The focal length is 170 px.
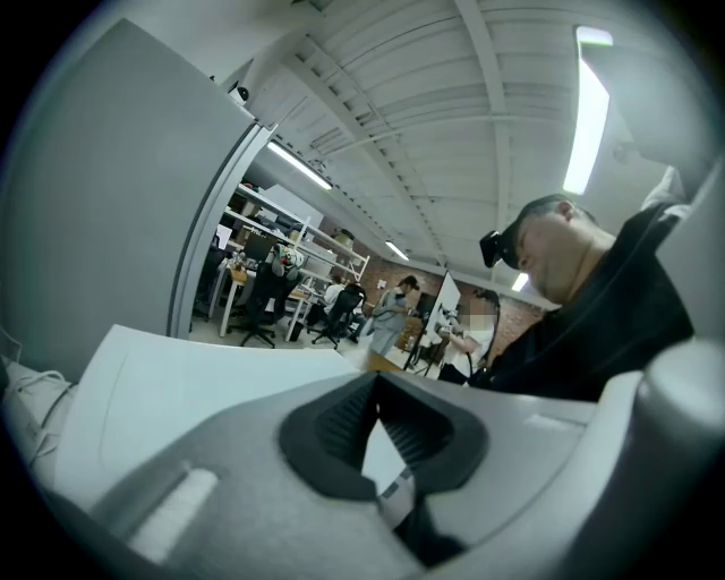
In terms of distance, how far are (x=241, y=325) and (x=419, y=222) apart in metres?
3.385

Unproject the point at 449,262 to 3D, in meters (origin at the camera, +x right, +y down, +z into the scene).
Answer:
(2.384, -0.704, 4.673)

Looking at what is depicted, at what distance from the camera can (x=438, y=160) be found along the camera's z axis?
5.543 ft

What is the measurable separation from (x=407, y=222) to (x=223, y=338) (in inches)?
151.66

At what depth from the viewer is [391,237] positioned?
15.491 feet

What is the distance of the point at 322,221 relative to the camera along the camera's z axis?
547.4 cm

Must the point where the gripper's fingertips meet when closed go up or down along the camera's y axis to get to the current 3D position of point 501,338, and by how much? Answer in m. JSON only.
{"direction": "down", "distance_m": 1.296}

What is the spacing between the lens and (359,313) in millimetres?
3813

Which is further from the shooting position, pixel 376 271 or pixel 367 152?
pixel 376 271

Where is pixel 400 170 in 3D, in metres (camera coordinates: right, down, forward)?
(0.475, -1.657, 2.148)

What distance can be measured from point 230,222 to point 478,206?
3880 millimetres

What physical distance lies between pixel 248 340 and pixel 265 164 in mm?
2954

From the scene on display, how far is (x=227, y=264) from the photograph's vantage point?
1.826 metres

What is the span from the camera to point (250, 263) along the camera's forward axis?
2148mm

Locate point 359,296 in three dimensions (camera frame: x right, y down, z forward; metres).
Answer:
(-0.127, 0.169, 2.927)

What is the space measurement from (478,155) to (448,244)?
2.637 metres

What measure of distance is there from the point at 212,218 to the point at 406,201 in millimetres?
2812

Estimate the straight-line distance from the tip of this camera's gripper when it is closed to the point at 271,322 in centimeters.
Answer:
202.7

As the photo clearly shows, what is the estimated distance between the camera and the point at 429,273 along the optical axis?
476.7 cm

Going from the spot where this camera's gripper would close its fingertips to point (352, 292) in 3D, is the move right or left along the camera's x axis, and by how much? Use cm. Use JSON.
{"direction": "left", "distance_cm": 24.1}

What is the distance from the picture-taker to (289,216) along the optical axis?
9.012 ft

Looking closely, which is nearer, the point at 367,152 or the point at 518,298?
the point at 367,152

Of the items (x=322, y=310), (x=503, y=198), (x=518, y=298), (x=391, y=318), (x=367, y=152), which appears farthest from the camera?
(x=518, y=298)

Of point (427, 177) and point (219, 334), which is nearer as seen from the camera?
point (219, 334)

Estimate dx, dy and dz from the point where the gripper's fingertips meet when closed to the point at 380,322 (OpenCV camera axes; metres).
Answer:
(0.189, 0.492, 2.445)

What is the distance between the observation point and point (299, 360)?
352 mm

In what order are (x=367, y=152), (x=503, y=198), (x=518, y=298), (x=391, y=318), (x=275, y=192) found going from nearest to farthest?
(x=503, y=198) < (x=367, y=152) < (x=391, y=318) < (x=518, y=298) < (x=275, y=192)
